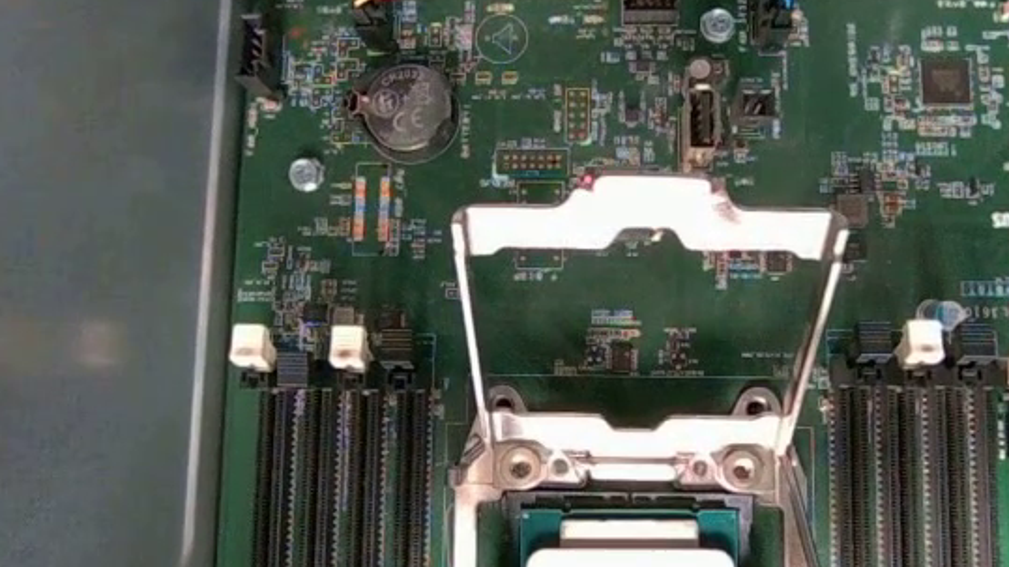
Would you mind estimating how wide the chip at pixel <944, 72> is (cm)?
approximately 1.1 centimetres

